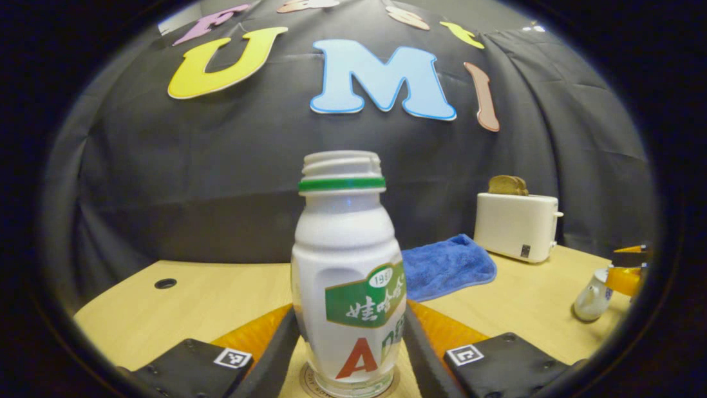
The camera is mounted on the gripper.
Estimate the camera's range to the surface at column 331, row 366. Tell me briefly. Roughly 0.084 m.
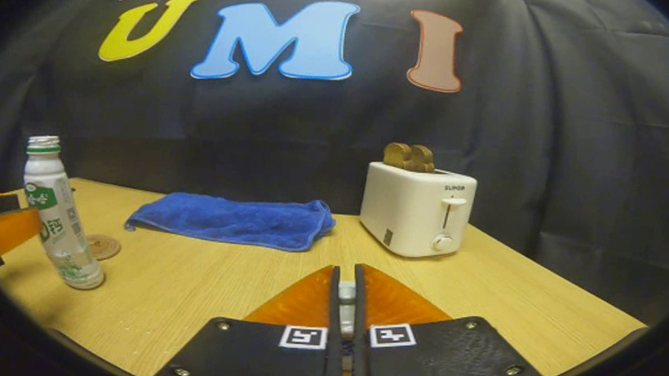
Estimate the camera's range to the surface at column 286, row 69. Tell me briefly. Roughly 0.444 m.
